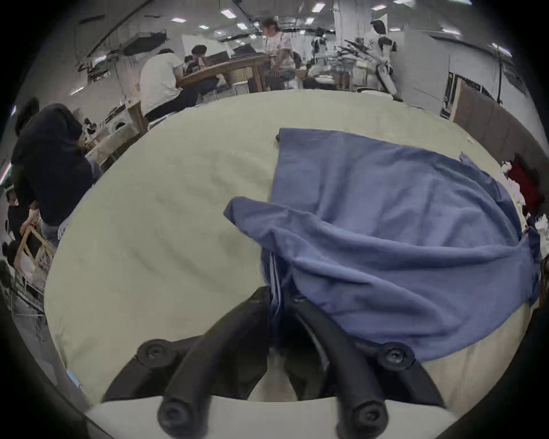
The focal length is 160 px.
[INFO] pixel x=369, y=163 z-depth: 182 mm.
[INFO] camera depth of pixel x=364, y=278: 99 mm.
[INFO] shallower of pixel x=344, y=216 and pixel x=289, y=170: Pixel x=344, y=216.
